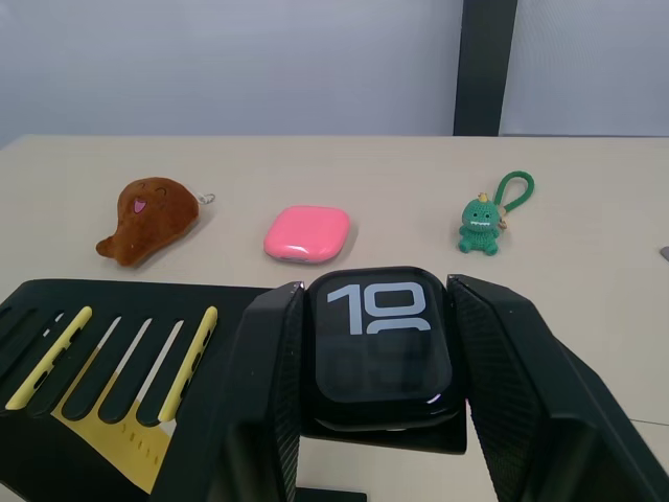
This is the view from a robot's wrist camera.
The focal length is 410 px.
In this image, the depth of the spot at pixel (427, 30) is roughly 661 mm.
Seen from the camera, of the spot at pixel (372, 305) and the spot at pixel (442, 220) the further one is the spot at pixel (442, 220).
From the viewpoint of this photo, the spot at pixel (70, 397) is 104 mm away.
